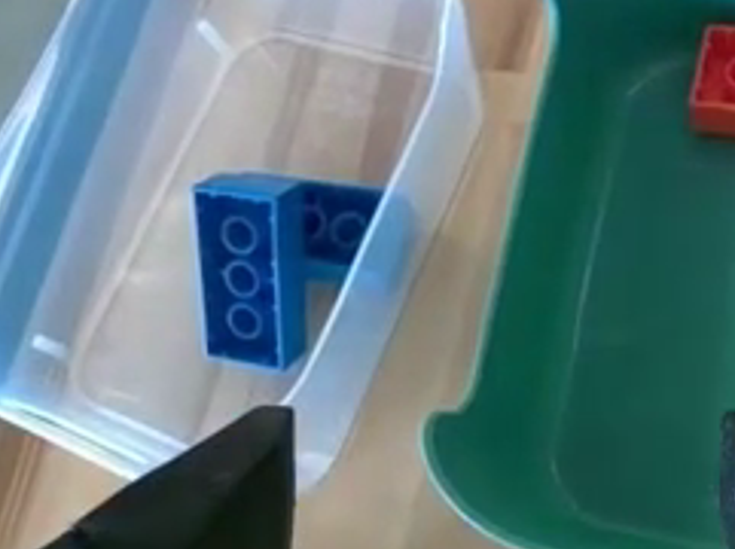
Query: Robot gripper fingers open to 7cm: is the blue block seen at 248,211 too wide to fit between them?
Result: no
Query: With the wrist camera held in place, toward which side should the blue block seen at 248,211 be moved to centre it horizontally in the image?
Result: right
